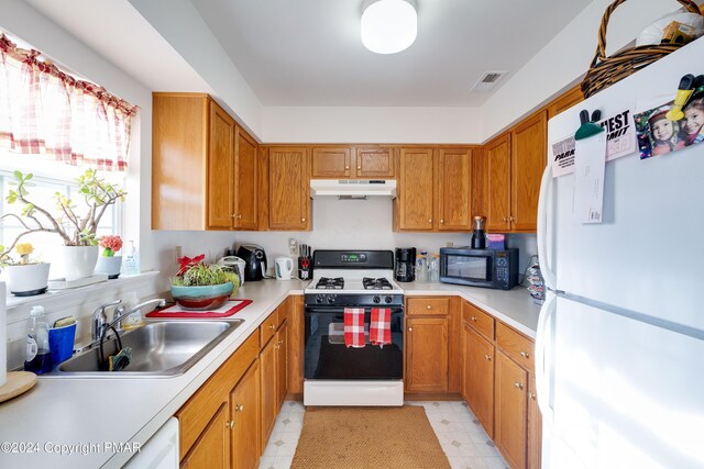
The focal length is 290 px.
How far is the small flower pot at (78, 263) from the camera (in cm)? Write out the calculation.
Edges: (63, 259), (97, 259)
Actual span ≈ 15.0 cm
Span in pixels = 97 − 63 = 34 px
Distance = focal length × actual span / span in pixels = 290 × 15.0 / 34 = 127.9 cm
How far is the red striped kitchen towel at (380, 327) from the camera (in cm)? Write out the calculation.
Edges: (380, 307), (380, 346)
Actual span ≈ 29.9 cm
Span in pixels = 346 − 307 = 39 px
Distance = focal length × actual span / span in pixels = 290 × 29.9 / 39 = 222.3 cm
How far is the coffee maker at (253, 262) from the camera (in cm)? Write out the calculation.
Edges: (251, 244), (251, 281)
Actual span ≈ 35.2 cm
Span in pixels = 281 − 244 = 37 px
Distance = focal length × actual span / span in pixels = 290 × 35.2 / 37 = 275.9 cm
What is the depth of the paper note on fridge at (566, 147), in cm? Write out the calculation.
Edges: (552, 159), (635, 130)
Actual span ≈ 23.1 cm
Span in pixels = √((635 − 552)² + (159 − 130)²) = 88 px
Distance = focal length × actual span / span in pixels = 290 × 23.1 / 88 = 76.1 cm
